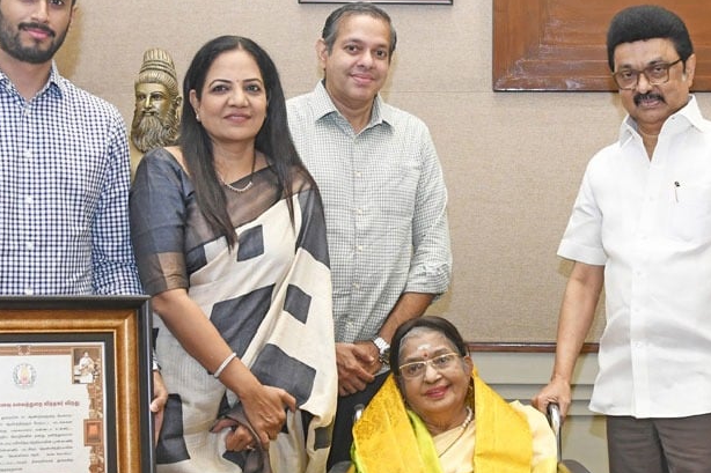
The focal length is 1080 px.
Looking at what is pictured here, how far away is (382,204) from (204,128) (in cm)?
59

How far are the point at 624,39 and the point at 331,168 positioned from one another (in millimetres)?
868

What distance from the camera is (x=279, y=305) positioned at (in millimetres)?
2737

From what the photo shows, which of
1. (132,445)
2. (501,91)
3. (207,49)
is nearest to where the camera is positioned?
(132,445)

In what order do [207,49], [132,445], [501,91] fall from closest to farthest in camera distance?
[132,445] → [207,49] → [501,91]

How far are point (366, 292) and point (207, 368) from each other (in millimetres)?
637

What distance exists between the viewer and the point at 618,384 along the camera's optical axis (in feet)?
9.80

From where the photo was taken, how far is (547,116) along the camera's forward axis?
408 centimetres

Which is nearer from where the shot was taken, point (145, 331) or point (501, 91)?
point (145, 331)

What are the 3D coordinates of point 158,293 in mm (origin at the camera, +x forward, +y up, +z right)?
(2608, -138, -481)

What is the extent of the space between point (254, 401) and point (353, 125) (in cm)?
92

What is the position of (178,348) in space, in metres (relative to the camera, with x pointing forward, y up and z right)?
(2.70, -0.28, -0.45)

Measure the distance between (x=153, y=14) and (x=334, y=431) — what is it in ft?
6.08

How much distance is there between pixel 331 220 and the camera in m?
3.08

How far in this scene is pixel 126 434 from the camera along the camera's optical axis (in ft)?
7.71

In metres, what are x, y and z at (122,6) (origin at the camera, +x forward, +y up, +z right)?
(4.07, 0.87, -0.88)

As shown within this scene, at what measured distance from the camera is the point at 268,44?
13.4 ft

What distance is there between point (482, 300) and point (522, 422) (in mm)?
1269

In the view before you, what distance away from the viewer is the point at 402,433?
2814 millimetres

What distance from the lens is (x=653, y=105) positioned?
288 centimetres

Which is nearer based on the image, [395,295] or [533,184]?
[395,295]

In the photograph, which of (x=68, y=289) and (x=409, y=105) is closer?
(x=68, y=289)

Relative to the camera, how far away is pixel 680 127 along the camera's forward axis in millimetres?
2938
